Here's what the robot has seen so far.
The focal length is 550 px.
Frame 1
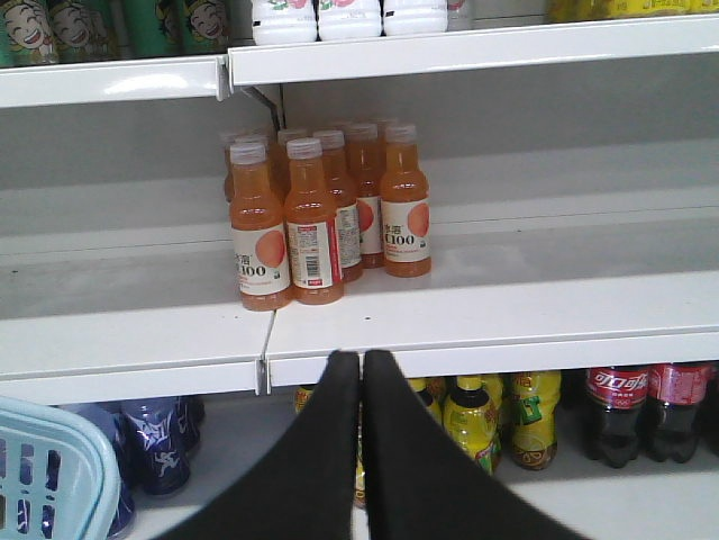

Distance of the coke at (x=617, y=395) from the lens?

75.2 centimetres.

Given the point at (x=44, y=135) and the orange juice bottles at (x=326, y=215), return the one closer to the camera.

Closer: the orange juice bottles at (x=326, y=215)

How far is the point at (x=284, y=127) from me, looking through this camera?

Roughly 83.9 centimetres.

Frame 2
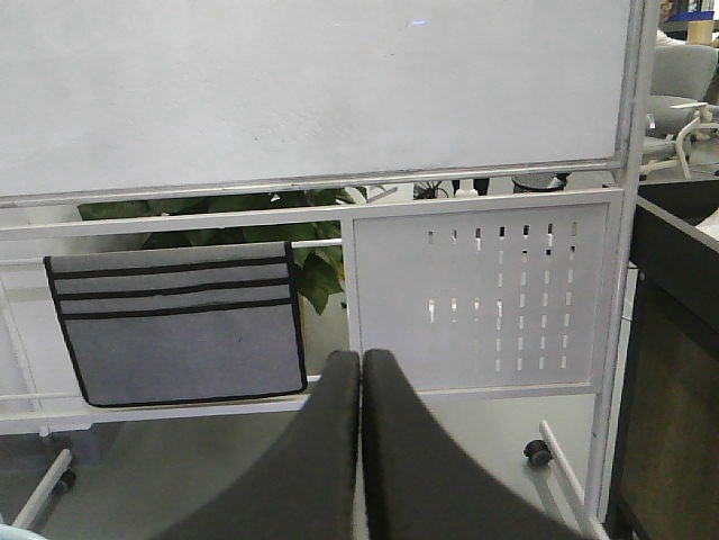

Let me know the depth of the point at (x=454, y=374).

Somewhere near 101.5 centimetres.

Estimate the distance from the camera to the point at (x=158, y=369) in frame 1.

57.4 centimetres, roughly.

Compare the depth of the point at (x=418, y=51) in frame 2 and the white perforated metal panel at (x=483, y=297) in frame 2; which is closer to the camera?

The point at (x=418, y=51) in frame 2 is nearer the lens.

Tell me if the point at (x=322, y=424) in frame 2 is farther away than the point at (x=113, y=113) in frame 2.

no

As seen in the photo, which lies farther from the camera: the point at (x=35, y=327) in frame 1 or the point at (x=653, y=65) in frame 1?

It would be the point at (x=653, y=65) in frame 1.

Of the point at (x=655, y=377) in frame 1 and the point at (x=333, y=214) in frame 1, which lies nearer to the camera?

The point at (x=333, y=214) in frame 1.

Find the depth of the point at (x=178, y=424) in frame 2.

165.9 centimetres, roughly.

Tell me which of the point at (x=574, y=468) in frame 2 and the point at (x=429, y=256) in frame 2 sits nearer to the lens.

Looks like the point at (x=429, y=256) in frame 2.

